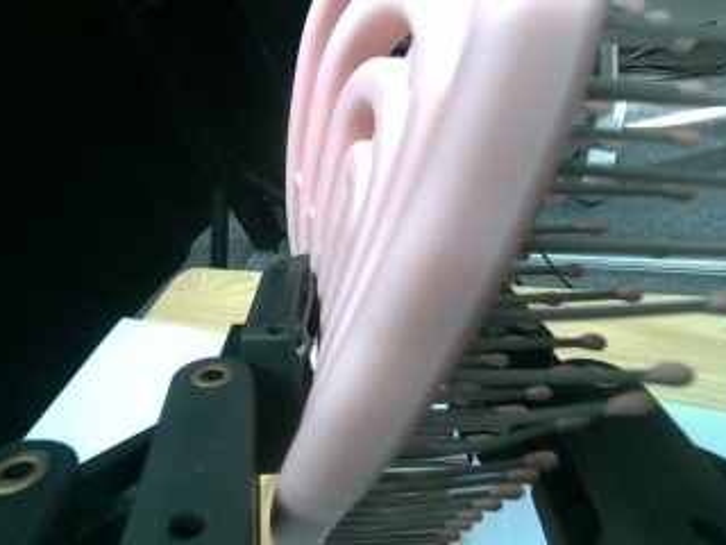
1. From this vantage point, how far off is the spot at (627, 366), in cm? Number only.
33.1
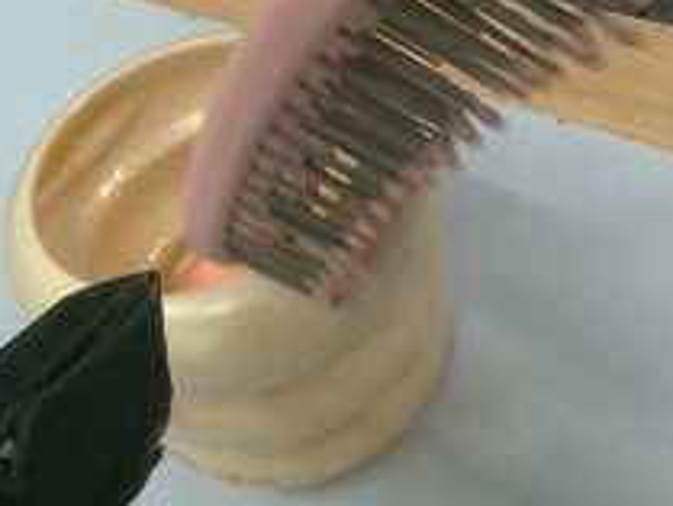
2. From this vantage point, how far off is the pink bristled hairbrush at (384, 66), in cm? Number only.
10.3
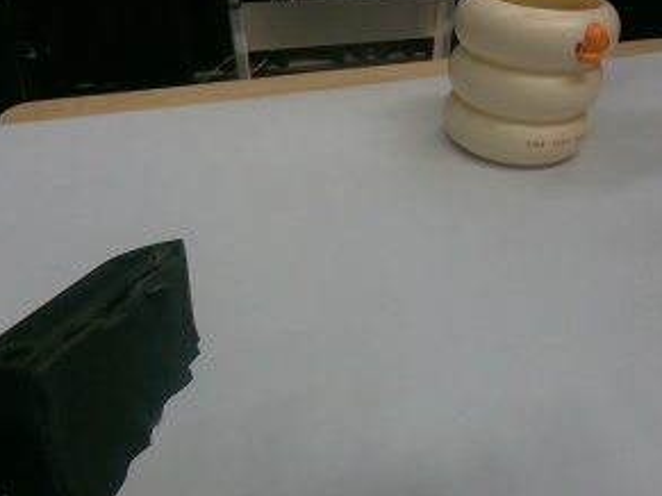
3. From this vantage point, how far off is the cup at (533, 69), in cm? Number only.
28.0
